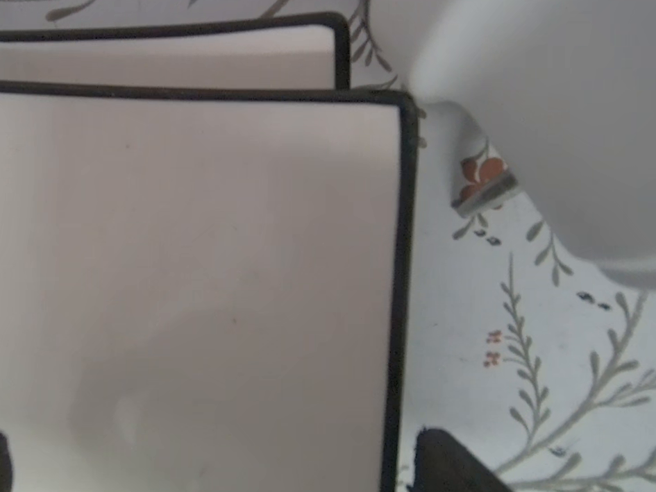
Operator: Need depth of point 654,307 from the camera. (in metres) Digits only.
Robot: 0.121
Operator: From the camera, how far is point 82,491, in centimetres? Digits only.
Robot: 8.4
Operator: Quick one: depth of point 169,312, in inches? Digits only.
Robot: 4.4
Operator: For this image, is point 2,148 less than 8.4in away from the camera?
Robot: yes
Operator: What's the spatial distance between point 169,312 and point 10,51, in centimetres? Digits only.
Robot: 8.0
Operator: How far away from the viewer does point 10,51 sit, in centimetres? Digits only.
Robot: 10.8
